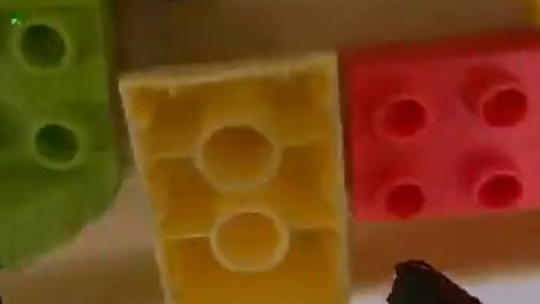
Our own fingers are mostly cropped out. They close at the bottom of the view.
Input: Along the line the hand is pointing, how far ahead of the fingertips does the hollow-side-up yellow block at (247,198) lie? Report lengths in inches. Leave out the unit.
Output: 0.4
